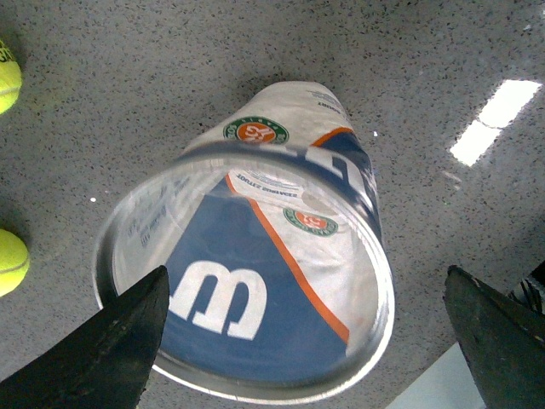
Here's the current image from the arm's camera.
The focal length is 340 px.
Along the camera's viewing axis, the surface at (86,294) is 354 millimeters out.
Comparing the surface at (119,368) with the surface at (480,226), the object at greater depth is the surface at (480,226).
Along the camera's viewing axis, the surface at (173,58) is 261 millimeters out.
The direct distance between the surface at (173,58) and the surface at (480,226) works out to 288 millimeters.
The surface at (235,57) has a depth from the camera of 257 millimeters.
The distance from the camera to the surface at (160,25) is 253 millimeters.
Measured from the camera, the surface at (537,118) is 253 millimeters away.
